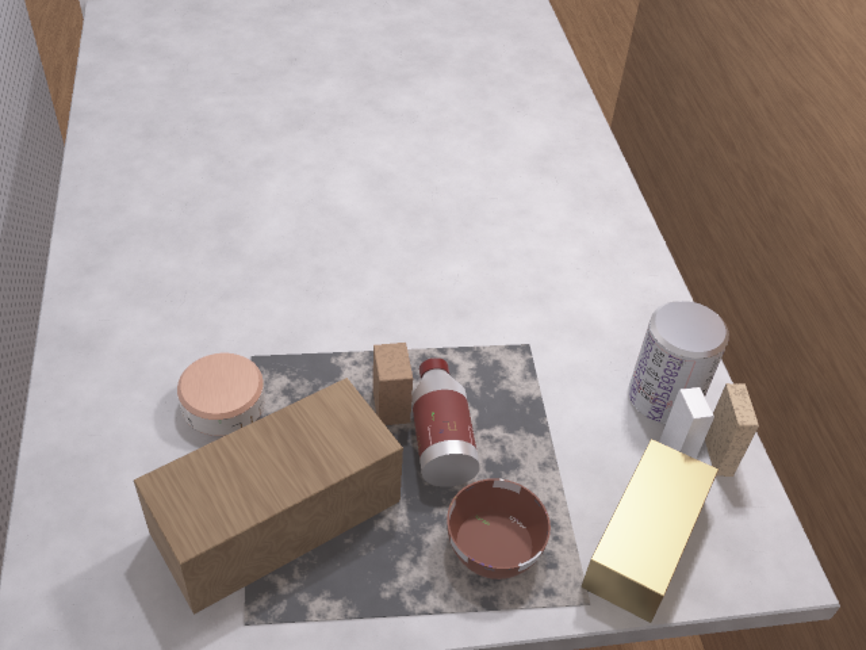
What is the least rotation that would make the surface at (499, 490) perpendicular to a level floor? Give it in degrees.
11
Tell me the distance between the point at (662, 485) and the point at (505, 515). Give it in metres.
0.144
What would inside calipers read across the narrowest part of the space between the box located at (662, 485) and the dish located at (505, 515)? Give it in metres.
0.039
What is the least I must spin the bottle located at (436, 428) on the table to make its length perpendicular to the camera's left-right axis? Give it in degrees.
11
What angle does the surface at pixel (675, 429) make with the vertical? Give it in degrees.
0
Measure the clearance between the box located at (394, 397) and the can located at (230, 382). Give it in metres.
0.110
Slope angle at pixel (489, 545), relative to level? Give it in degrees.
0
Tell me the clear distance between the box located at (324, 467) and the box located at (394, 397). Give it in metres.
0.030
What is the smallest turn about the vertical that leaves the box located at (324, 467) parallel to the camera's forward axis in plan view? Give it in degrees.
52
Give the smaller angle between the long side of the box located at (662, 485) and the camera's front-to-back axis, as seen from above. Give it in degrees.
25
